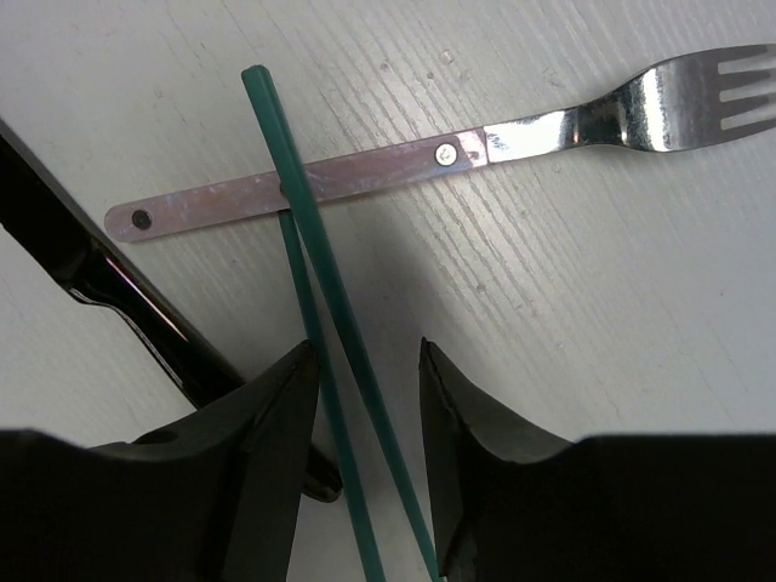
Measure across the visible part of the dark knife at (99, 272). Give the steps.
Physical size ≈ 1.9 cm
Endpoints: (74, 297), (119, 254)
Size in the image = √((119 - 74)² + (297 - 254)²) = 62 px
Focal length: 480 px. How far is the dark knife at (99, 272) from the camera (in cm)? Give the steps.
Distance from the camera = focal length × physical size / size in the image = 480 × 1.9 / 62 = 14.7 cm
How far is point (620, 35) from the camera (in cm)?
13.8
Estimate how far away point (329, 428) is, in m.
0.161
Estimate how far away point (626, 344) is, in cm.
15.6
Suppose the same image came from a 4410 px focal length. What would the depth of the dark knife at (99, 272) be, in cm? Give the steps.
Distance from the camera = focal length × physical size / size in the image = 4410 × 1.9 / 62 = 135.1 cm
